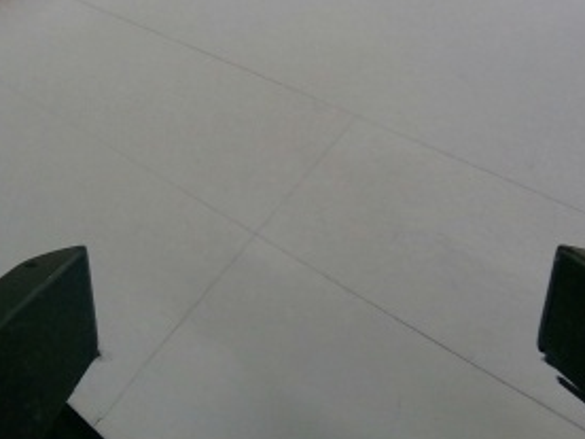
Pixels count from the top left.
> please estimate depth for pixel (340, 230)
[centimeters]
The camera is 22 centimeters from pixel (340, 230).
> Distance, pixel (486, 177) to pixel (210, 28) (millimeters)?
I get 206 millimeters.
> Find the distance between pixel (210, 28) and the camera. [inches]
13 inches.
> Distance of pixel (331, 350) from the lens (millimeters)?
That's 193 millimeters.
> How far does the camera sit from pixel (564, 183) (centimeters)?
23 centimeters from the camera.
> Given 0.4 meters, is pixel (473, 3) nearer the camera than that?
yes
